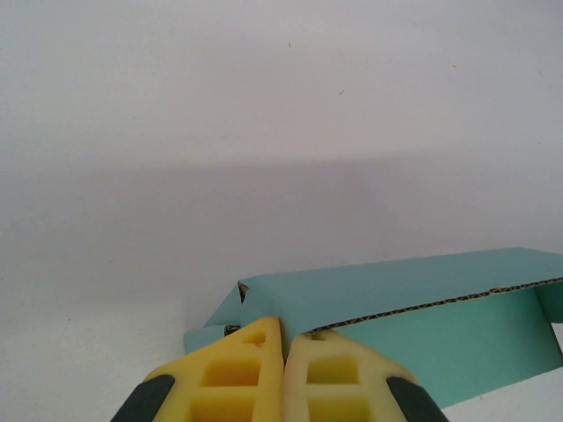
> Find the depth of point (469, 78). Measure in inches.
about 14.4 inches
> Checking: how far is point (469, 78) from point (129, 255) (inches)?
about 14.7 inches
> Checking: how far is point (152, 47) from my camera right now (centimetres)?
about 23.5 centimetres
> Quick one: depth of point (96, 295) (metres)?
about 0.180 metres
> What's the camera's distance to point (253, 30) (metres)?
about 0.273 metres
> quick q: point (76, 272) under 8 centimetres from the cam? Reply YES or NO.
NO
